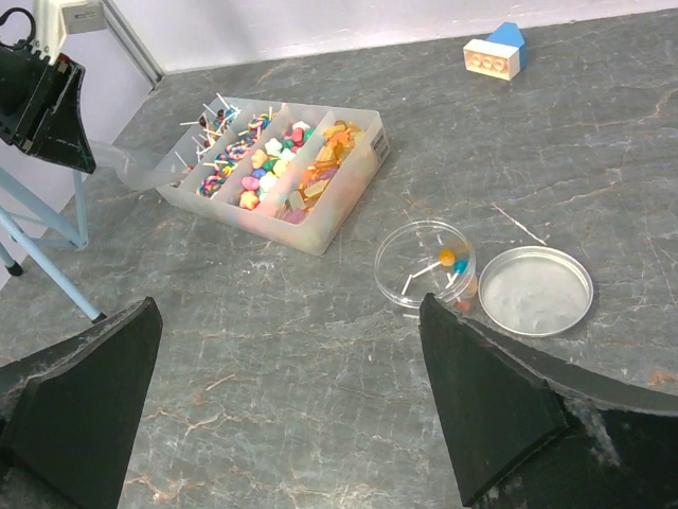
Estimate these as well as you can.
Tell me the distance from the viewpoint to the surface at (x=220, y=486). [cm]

roughly 39.0 centimeters

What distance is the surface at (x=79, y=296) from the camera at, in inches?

roughly 20.3 inches

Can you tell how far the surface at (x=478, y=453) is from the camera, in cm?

roughly 10.6 centimeters

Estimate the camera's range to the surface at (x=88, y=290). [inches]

roughly 23.9 inches

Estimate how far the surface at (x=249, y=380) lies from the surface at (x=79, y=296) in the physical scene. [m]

roughly 0.242 meters

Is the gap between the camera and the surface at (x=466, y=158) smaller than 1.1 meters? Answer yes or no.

yes

